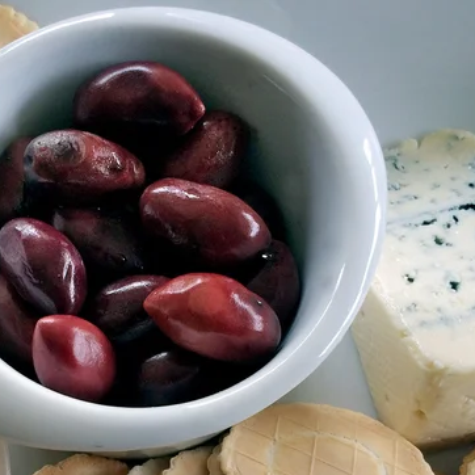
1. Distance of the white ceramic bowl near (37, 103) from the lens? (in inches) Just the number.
11.5
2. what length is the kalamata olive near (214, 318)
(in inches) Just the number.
1.1
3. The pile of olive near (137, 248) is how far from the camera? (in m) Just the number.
0.281
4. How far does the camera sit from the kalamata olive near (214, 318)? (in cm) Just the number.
26.1
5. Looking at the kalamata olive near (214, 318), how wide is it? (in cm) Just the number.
1.6
